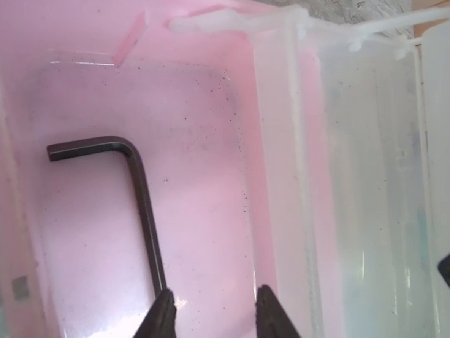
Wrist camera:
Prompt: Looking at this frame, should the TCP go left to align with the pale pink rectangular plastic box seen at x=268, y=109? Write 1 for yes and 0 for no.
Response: 0

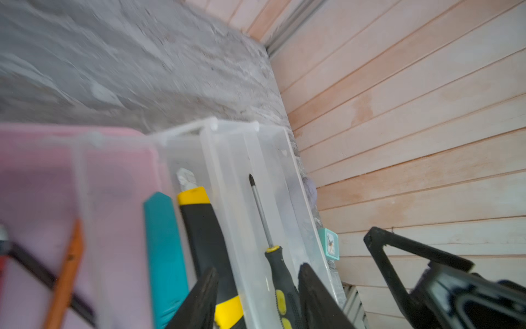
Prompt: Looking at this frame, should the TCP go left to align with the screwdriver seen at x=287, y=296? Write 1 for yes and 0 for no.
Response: 0

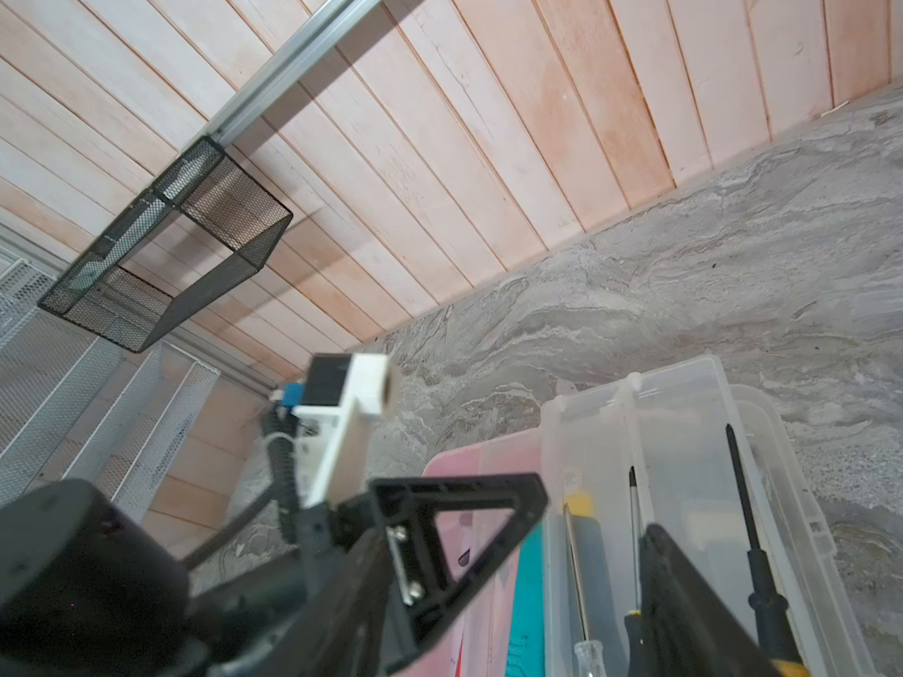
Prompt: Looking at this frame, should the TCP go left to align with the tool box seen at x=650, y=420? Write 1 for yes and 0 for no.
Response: 0

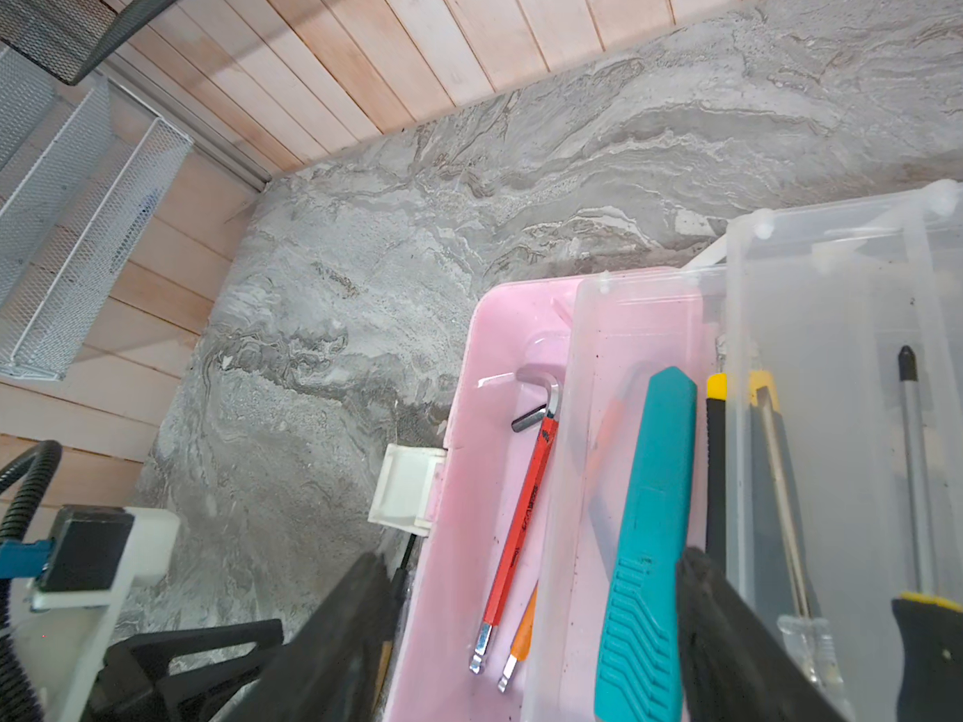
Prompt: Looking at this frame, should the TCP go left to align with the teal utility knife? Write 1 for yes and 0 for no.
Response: 0

